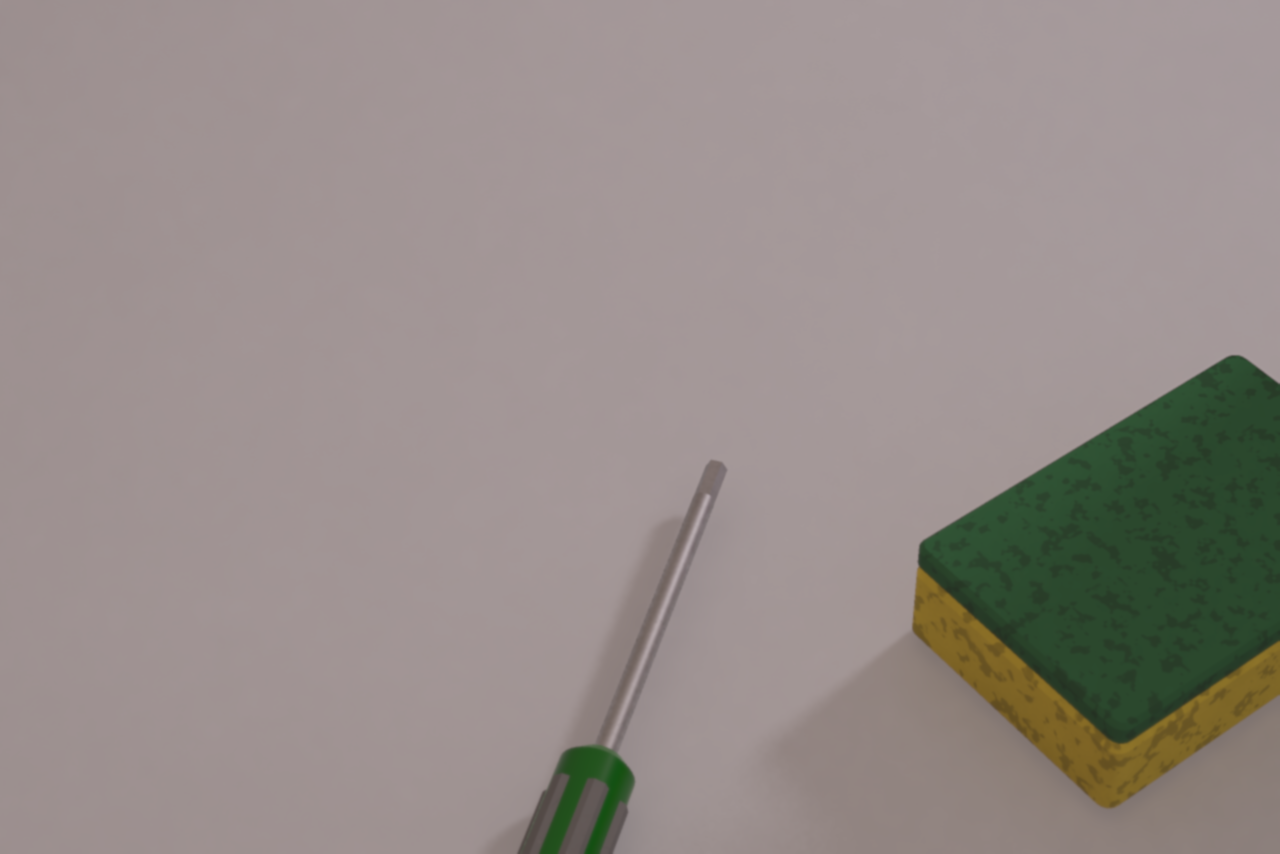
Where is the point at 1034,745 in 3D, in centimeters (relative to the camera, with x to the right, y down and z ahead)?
(7.5, 6.1, 48.2)

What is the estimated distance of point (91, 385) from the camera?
55.9cm

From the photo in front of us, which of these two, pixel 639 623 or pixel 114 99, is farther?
pixel 114 99

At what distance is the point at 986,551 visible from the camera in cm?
48.3

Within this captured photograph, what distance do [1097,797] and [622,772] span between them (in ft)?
0.291

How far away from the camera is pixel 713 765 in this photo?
48.3 centimetres

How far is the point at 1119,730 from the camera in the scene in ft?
1.491

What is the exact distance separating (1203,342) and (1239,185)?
0.182 ft

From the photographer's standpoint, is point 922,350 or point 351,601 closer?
point 351,601

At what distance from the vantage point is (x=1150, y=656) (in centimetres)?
46.5

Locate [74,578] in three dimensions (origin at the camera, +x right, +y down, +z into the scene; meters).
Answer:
(-0.116, 0.031, 0.519)

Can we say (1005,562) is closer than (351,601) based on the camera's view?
Yes

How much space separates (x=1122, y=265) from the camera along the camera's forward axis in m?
0.579

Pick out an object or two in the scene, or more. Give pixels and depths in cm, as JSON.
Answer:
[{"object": "sponge", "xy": [1124, 586], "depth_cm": 47.7}]

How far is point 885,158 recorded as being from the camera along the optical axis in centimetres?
60.7

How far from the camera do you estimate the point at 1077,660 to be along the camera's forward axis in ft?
1.524

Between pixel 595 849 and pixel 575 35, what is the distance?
0.844ft

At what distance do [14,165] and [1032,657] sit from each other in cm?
28.7
